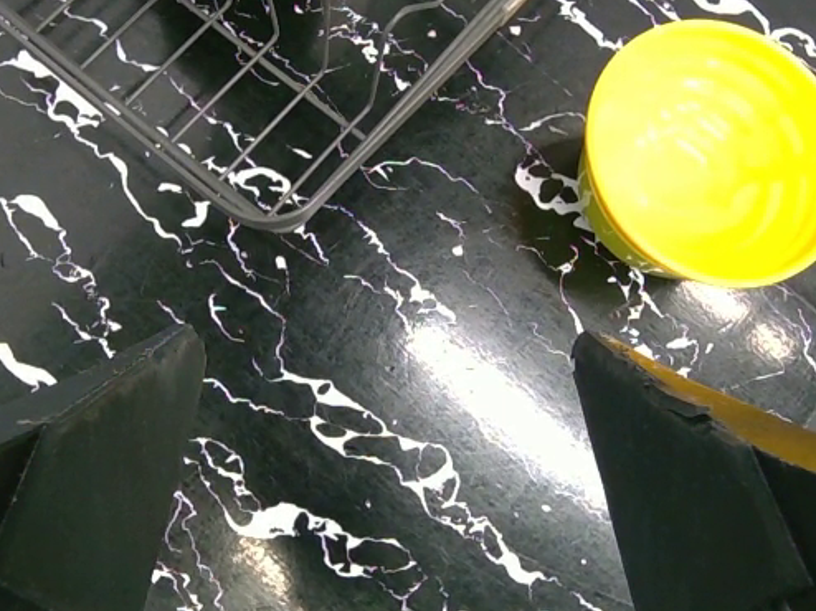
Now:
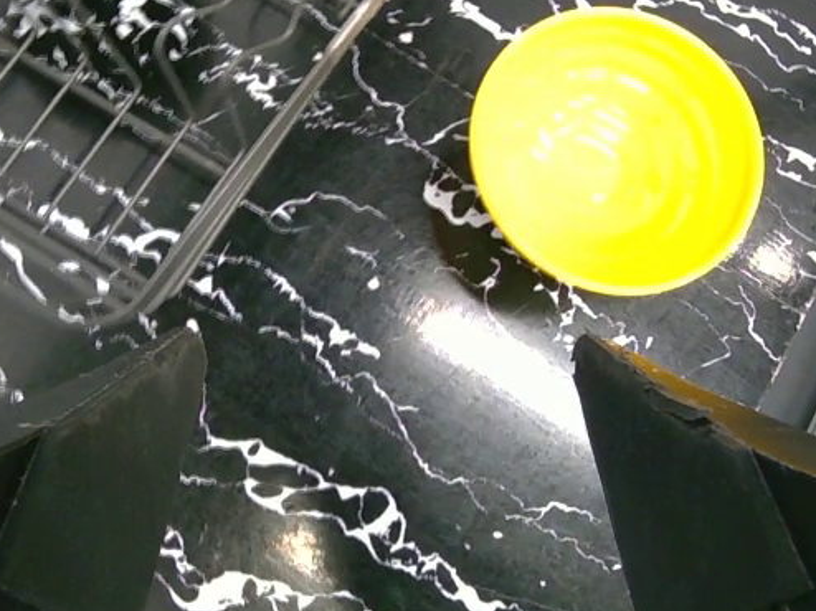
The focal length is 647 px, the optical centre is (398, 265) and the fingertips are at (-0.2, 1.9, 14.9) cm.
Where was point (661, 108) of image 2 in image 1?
[759, 126]
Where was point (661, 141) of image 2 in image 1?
[752, 158]
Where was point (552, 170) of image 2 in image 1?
[647, 167]
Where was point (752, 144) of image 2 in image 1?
out of view
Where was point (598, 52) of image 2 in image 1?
[710, 64]
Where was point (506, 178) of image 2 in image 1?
[608, 164]
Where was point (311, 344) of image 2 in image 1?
[391, 298]
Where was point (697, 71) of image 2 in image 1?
[800, 99]
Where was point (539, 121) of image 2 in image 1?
[648, 116]
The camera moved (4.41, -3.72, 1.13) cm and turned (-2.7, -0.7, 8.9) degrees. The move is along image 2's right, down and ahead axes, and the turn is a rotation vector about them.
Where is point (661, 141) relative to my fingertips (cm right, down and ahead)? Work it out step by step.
Match in image 1: (752, 158)
Lens distortion: small
Corrected for the turn = (752, 158) rotated by (2.7, 0.7, -8.9) degrees = (743, 70)
Disparity in x = 743 - 661 = 82 px
Pixels from centre = 743 - 398 = 345 px
Depth = (focal length * move right - pixels from centre * move ahead) / disparity = (647 * 4.41 - 345 * 1.13) / 82 = (2853.27 - 389.85) / 82 = 2463.42 / 82 = 30.0 cm
Right of the camera = (x - centre x) * depth / focal length = (661 - 398) * 30.0 / 647 = 12.2 cm
Down from the camera = (y - centre y) * depth / focal length = (141 - 265) * 30.0 / 647 = -5.7 cm
Offset = (right, down, depth) - fingertips = (12.2, -5.7, 30.0) - (-0.2, 1.9, 14.9) = (12.4, -7.6, 15.1) cm
Is that point where the fingertips would close? no
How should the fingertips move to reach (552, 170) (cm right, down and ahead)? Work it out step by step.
Match in image 1: (647, 167)
Lens distortion: small
Corrected for the turn = (647, 167) rotated by (2.7, 0.7, -8.9) degrees = (638, 96)
Disparity in x = 638 - 552 = 86 px
Pixels from centre = 638 - 398 = 240 px
Depth = (focal length * move right - pixels from centre * move ahead) / disparity = (647 * 4.41 - 240 * 1.13) / 86 = (2853.27 - 271.2) / 86 = 2582.07 / 86 = 30.0 cm
Right of the camera = (x - centre x) * depth / focal length = (552 - 398) * 30.0 / 647 = 7.1 cm
Down from the camera = (y - centre y) * depth / focal length = (170 - 265) * 30.0 / 647 = -4.4 cm
Offset = (right, down, depth) - fingertips = (7.1, -4.4, 30.0) - (-0.2, 1.9, 14.9) = (7.3, -6.3, 15.1) cm
Is that point where the fingertips would close? no
